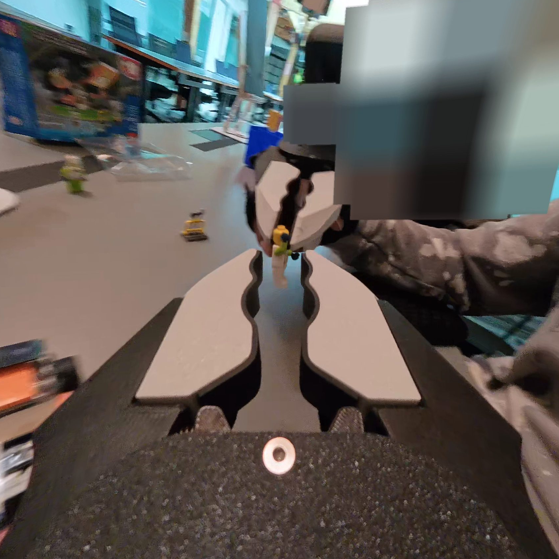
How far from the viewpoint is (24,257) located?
0.232 m

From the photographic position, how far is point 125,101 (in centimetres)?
46.3

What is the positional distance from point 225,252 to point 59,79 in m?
0.359

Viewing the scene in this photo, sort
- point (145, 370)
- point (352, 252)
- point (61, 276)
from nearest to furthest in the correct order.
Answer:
point (145, 370), point (61, 276), point (352, 252)

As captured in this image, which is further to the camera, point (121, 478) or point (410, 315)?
point (410, 315)

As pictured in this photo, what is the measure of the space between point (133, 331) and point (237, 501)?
200mm

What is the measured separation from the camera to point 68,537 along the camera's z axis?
4.1 centimetres

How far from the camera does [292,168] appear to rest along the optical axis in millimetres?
220

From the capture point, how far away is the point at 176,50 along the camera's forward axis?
366.2 cm

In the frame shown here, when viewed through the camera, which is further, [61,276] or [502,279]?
[502,279]

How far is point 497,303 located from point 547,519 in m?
0.236

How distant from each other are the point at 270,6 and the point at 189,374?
1443 millimetres

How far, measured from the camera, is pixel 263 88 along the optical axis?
1.093 m

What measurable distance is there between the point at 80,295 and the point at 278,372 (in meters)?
0.175

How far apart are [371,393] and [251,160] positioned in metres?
0.673

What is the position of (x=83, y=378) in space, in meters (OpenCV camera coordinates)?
(-0.125, 0.063, 0.175)

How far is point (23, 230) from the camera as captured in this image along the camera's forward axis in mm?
257

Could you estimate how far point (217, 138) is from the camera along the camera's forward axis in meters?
0.940

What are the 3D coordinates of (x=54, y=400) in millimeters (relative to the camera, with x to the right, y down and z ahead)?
(-121, 65, 147)

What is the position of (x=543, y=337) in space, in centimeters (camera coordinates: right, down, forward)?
(26.4, 5.8, 26.3)

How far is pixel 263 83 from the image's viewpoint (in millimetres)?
1100

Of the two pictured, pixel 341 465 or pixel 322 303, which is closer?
pixel 341 465

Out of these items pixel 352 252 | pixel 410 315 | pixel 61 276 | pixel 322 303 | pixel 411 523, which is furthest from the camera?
pixel 352 252
